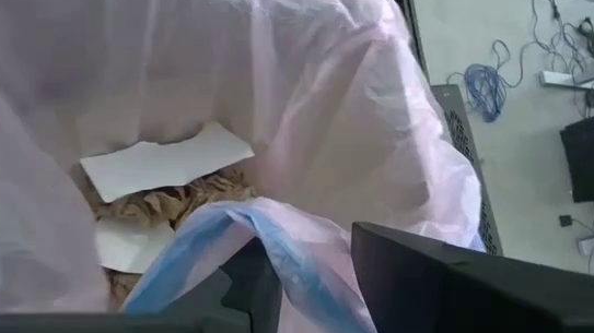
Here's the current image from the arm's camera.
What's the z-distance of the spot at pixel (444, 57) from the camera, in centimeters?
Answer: 189.3 centimeters
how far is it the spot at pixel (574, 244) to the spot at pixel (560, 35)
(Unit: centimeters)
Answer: 141.8 centimeters
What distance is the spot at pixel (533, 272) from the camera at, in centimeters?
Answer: 5.6 centimeters
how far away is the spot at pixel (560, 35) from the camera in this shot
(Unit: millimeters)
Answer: 2507 millimeters
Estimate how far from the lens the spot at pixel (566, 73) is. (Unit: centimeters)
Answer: 244.4 centimeters
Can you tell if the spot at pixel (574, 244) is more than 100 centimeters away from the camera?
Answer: Yes
